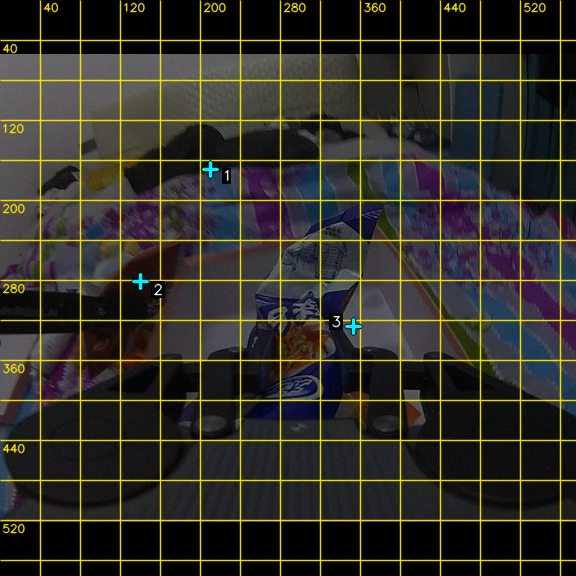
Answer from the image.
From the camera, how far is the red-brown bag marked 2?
6.9 inches
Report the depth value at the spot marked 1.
32.7 inches
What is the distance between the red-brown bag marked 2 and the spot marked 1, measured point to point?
29.7 inches
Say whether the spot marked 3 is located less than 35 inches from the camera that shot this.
Yes
